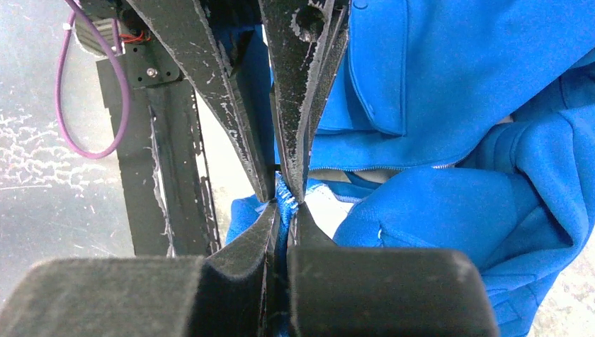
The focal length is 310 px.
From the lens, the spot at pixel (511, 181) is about 0.309 m away.
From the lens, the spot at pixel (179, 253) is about 0.416 m away.
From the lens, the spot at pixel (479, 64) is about 0.321 m away.
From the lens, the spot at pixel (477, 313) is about 0.030 m away.
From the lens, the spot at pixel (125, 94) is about 0.398 m away.
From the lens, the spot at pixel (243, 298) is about 0.049 m away.
